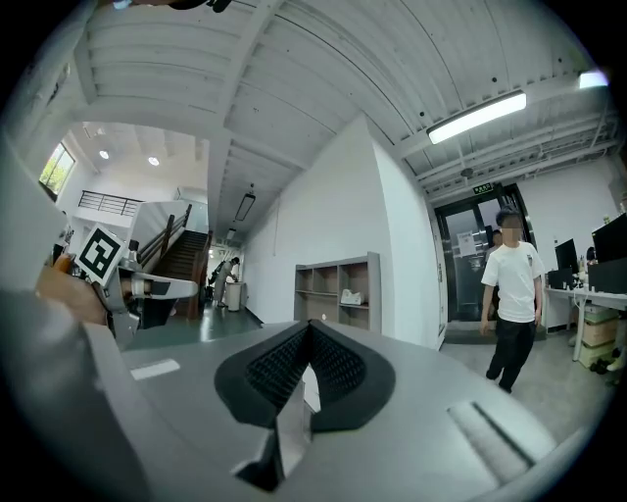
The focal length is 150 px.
point <327, 292> or point <416, 173> farther away: point <416, 173>
point <246, 267> to point <416, 173> straight line: 4.71 m
depth at point <430, 319>: 1.24 m
point <246, 267> depth (from camera): 4.21 m
point <212, 287> observed depth: 4.18 m
